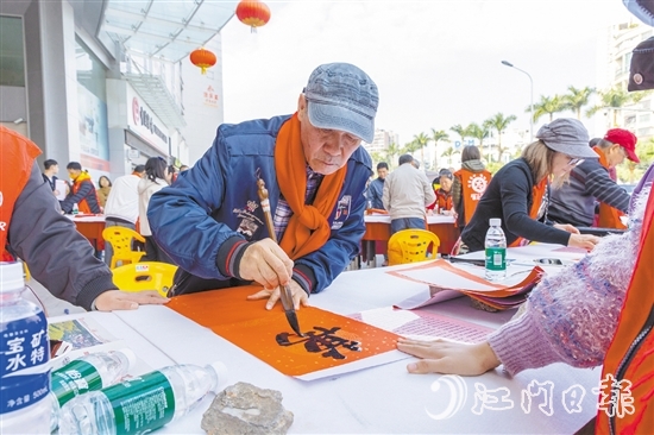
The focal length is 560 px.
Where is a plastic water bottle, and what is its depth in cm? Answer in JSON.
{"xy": [88, 377], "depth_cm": 75.2}
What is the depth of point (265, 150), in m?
1.31
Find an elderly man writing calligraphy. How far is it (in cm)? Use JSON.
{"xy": [295, 194], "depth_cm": 132.3}
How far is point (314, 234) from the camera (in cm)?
141.5
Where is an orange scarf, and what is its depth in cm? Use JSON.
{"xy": [295, 191], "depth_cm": 132.2}
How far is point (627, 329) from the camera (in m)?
0.69
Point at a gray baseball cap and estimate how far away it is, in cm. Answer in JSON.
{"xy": [343, 100], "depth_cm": 118.7}
